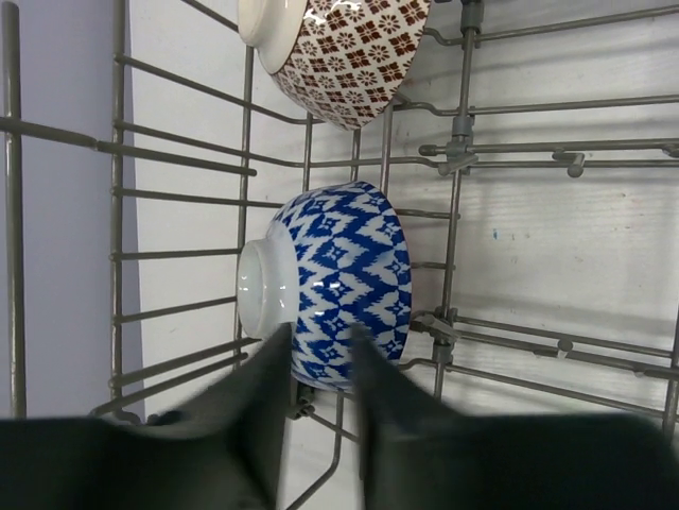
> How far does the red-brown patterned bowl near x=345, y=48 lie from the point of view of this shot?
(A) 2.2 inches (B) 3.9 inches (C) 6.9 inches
C
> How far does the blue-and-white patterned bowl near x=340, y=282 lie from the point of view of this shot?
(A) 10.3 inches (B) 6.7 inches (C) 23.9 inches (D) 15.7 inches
B
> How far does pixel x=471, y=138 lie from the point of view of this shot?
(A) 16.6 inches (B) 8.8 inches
B
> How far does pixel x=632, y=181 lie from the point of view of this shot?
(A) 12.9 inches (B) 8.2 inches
B
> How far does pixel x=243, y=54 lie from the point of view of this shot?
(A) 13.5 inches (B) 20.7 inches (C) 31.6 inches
A
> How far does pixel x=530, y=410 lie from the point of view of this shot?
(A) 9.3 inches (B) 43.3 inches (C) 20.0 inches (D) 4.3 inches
A
